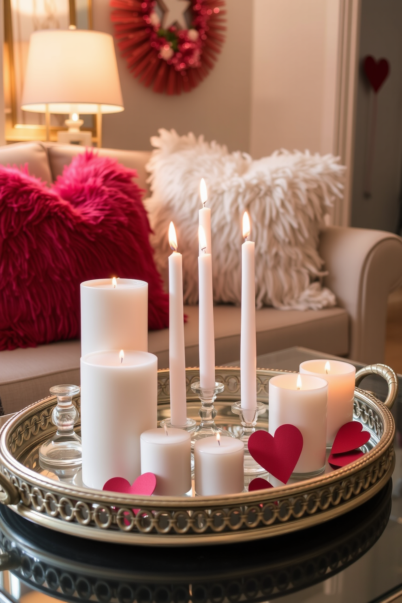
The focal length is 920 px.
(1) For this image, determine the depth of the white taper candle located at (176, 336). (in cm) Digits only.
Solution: 114
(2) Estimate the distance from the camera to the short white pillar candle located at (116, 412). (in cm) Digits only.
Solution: 109
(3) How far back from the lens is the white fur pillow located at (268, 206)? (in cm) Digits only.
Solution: 213
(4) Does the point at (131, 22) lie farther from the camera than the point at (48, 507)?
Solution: yes
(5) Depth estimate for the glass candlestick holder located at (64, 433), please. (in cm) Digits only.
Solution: 122
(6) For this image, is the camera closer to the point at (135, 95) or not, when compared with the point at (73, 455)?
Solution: no
